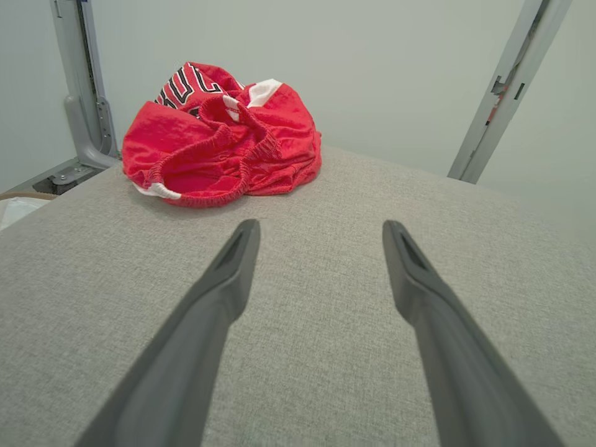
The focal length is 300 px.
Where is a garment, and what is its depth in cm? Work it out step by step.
Location: (222, 146)
Opposite edges: (134, 121), (321, 165)
Size in the image = √((321 - 134)² + (165 - 121)²) = 192 px
Physical size ≈ 20.4 cm
Distance = focal length × physical size / size in the image = 300 × 20.4 / 192 = 31.9 cm
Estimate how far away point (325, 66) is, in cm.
68.9
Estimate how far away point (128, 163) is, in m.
0.280
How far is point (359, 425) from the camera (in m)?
0.170
